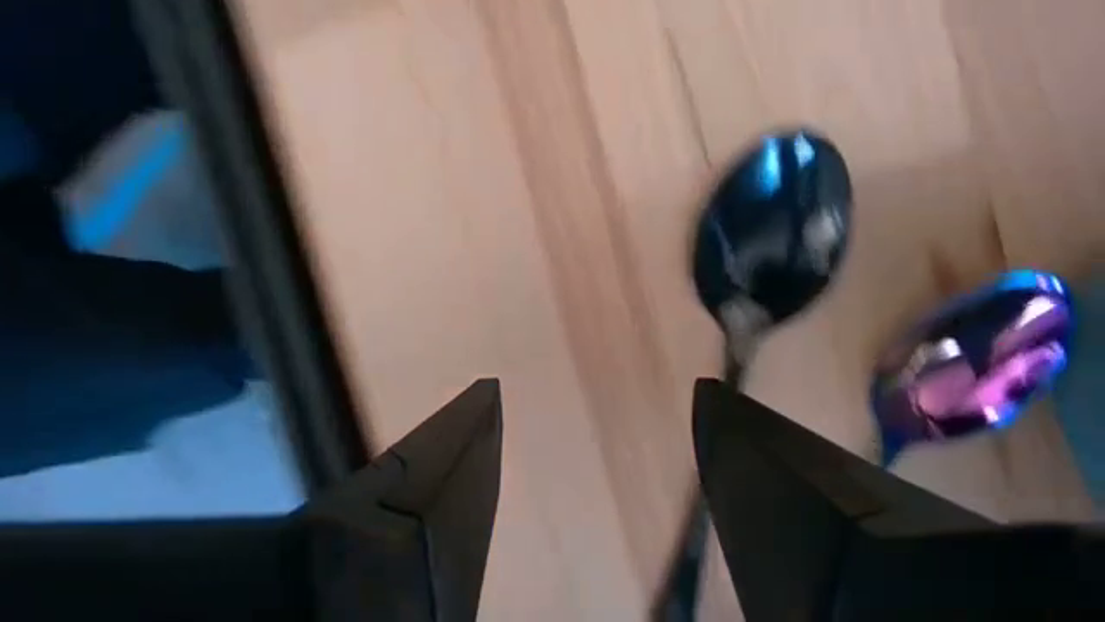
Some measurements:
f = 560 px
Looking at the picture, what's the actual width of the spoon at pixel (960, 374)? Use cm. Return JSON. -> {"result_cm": 3.5}
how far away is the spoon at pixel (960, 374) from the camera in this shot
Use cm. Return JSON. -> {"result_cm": 15.0}
